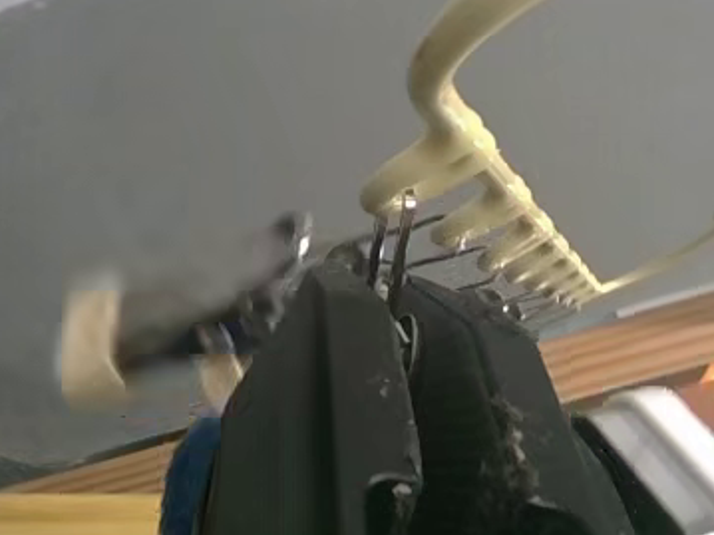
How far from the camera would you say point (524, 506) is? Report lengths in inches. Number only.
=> 2.5
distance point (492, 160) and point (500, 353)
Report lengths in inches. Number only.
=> 1.3
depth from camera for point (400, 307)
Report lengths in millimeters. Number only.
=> 86
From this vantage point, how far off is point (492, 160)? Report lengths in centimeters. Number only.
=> 10.1
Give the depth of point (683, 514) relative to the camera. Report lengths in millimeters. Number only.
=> 144
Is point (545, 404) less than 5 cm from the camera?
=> No
